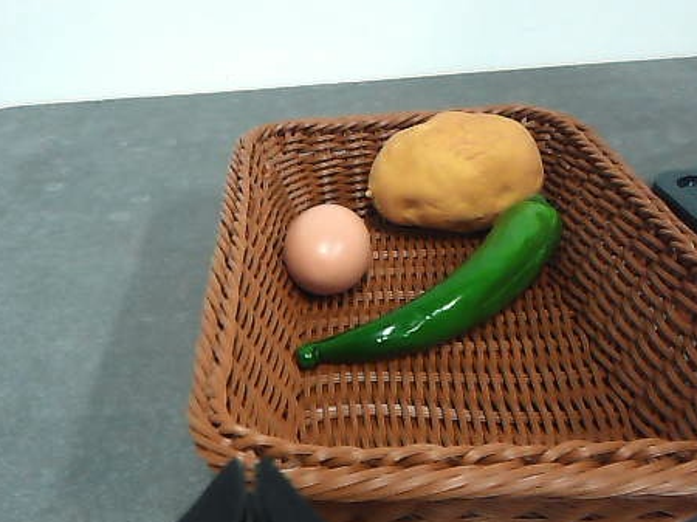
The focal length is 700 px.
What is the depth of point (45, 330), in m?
0.372
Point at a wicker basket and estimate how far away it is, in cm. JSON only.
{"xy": [473, 474], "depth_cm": 19.2}
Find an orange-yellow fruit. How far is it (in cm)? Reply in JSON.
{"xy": [457, 166], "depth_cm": 36.3}
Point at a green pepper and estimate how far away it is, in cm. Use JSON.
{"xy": [440, 305], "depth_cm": 30.9}
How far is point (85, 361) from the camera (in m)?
0.347
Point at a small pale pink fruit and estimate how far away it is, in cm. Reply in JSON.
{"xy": [327, 245], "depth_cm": 33.7}
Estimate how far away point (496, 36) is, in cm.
67.6
